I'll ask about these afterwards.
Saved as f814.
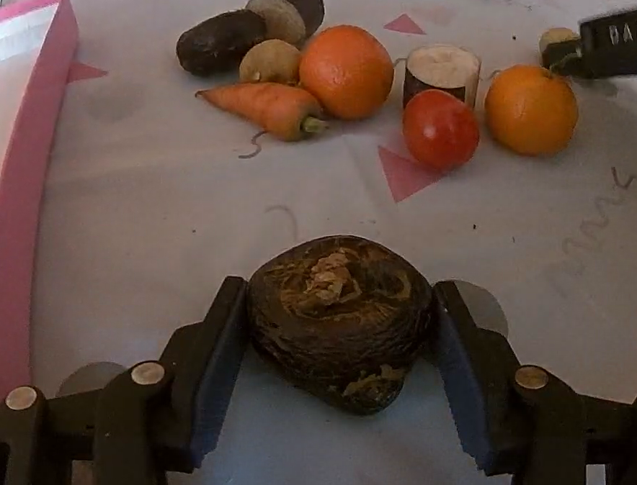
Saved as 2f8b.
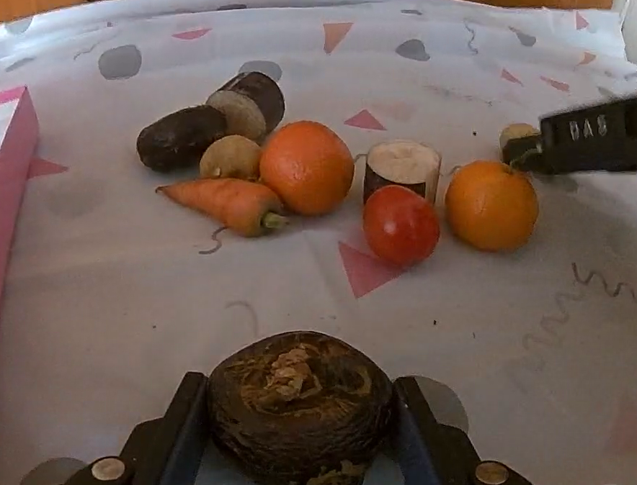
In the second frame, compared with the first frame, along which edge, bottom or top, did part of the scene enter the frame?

top

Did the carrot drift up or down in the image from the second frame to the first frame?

up

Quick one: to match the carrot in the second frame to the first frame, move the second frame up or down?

up

